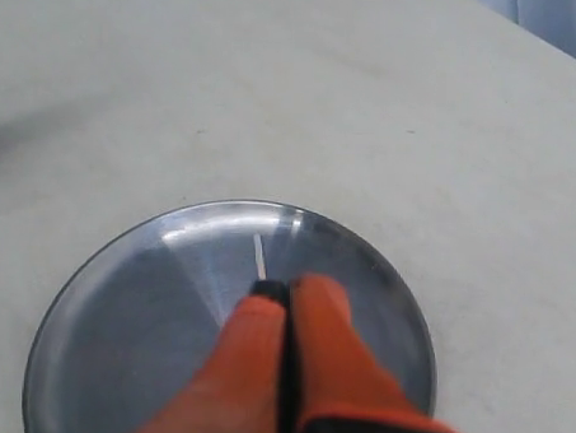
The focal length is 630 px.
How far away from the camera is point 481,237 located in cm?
51.0

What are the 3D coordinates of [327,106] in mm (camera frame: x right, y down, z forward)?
(40, -110, 620)

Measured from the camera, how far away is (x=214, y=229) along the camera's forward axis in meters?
0.50

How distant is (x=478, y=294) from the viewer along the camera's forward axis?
0.47 m

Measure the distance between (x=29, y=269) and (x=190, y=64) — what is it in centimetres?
28.6

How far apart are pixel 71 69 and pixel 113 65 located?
43mm

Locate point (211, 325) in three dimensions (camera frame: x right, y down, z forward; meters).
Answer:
(-0.054, 0.076, 0.453)

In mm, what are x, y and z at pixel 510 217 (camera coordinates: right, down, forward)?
(185, 0, 524)

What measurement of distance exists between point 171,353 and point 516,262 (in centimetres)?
26.9

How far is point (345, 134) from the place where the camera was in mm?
591

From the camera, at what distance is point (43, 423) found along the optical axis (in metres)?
0.40

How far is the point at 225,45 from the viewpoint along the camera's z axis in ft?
2.27

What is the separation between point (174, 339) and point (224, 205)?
11.4 cm

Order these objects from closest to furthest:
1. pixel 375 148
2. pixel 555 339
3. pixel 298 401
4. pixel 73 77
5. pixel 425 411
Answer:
pixel 298 401
pixel 425 411
pixel 555 339
pixel 375 148
pixel 73 77

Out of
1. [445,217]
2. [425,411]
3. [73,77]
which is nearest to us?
[425,411]

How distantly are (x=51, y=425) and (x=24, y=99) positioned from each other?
0.35 m

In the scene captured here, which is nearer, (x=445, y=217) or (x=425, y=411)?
(x=425, y=411)

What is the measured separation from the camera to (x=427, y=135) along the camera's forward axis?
0.59 m

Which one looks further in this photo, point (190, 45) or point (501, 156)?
point (190, 45)

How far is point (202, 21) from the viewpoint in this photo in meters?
0.72

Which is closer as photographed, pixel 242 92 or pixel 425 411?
pixel 425 411

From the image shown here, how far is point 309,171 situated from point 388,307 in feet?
0.51

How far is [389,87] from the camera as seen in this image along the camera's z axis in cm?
64.2
